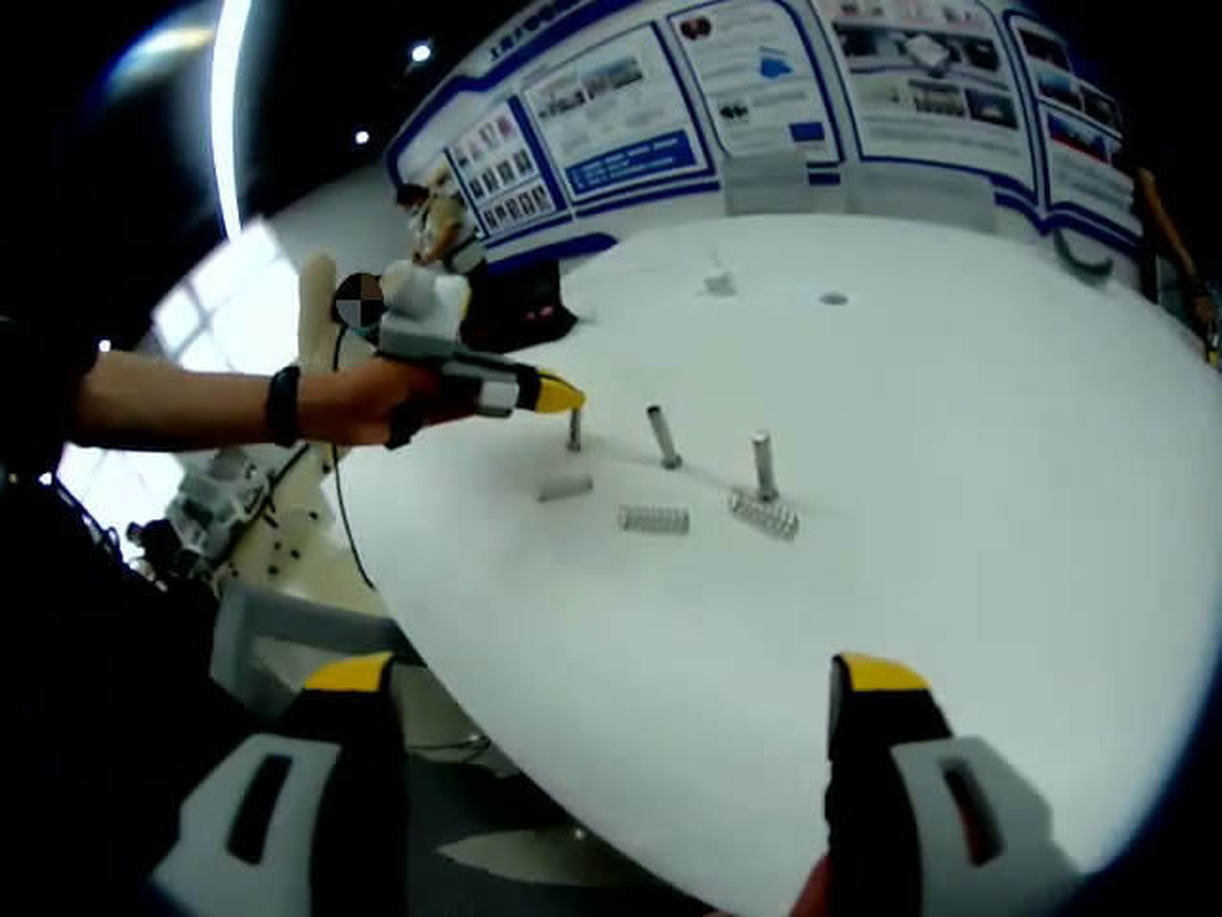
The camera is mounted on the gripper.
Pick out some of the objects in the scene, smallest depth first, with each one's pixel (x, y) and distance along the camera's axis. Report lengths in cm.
metal rod: [762, 451]; 24.3 cm
metal spring: [776, 520]; 25.5 cm
metal spring: [631, 518]; 29.7 cm
metal rod: [671, 457]; 32.3 cm
metal rod: [552, 490]; 35.2 cm
gray chair: [772, 182]; 141.6 cm
blue white wall poster: [503, 182]; 253.9 cm

